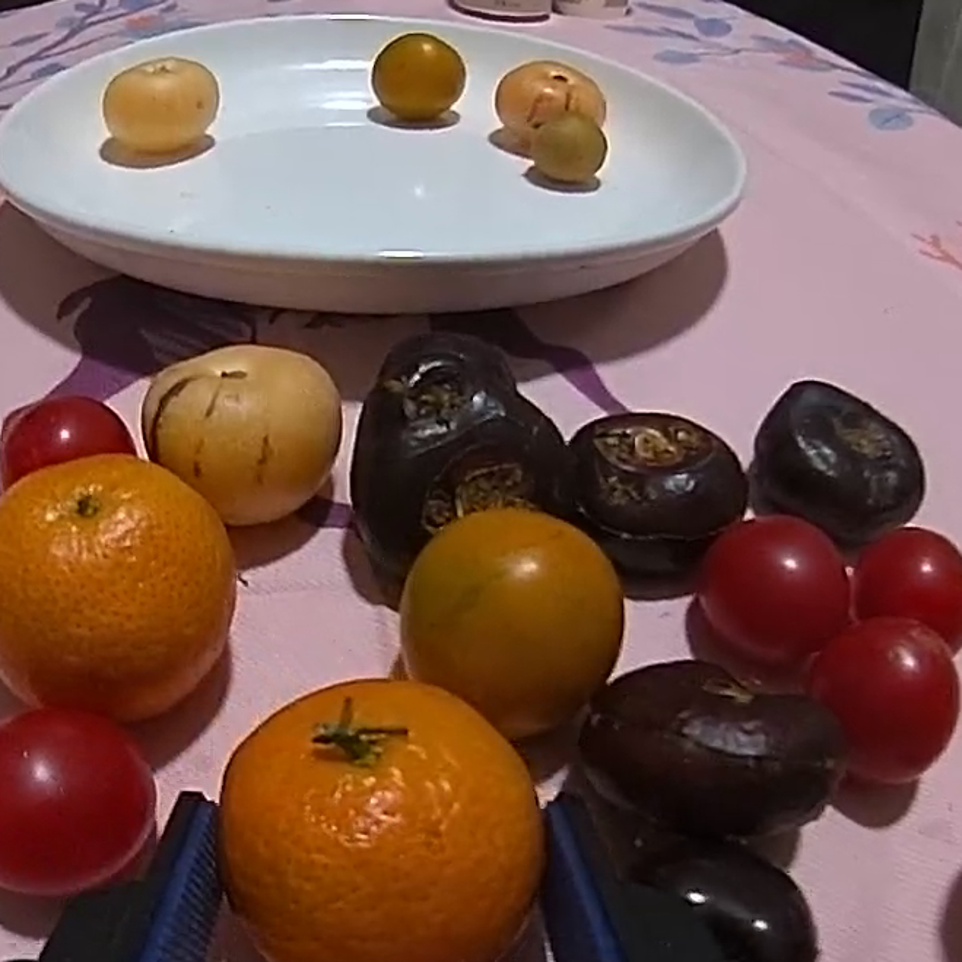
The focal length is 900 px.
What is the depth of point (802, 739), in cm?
12.1
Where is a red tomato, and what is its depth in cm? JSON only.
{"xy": [53, 797], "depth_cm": 12.1}
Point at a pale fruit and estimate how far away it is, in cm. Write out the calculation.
Location: (247, 422)
Endpoints: (142, 435), (340, 435)
Size in pixels = 340 - 142 = 198 px
Real size ≈ 3.9 cm
Depth = focal length * real size / size in pixels = 900 * 3.9 / 198 = 17.7 cm
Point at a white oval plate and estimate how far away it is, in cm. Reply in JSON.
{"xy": [313, 205], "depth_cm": 27.8}
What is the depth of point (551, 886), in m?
0.11
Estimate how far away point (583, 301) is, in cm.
24.9
